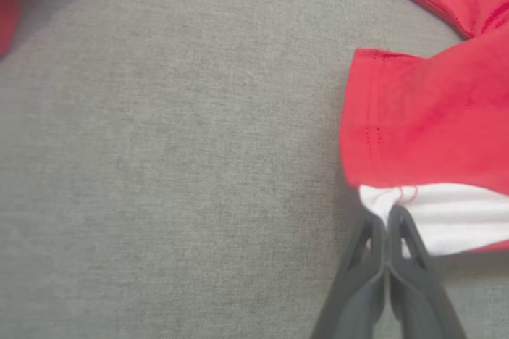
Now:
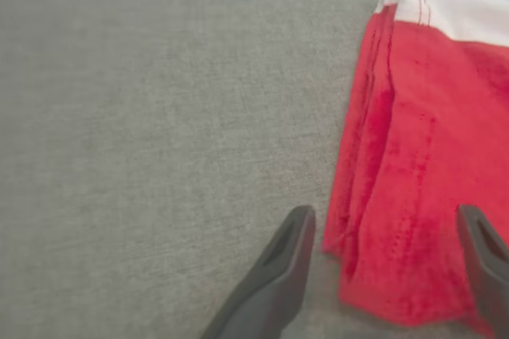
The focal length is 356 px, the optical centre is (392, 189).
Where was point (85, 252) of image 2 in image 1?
out of view
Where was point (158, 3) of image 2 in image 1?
out of view
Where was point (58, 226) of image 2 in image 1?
out of view
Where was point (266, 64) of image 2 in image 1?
out of view
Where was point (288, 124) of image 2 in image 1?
out of view
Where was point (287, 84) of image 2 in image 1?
out of view
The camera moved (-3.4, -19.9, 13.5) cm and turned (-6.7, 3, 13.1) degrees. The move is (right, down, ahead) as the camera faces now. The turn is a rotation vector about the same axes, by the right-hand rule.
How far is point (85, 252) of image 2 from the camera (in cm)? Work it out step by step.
In image 1: out of view, so can't triangulate
Depth by eye ≈ 10.2 cm
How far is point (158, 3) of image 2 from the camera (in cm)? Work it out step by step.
In image 1: out of view, so can't triangulate
Depth by eye ≈ 16.0 cm
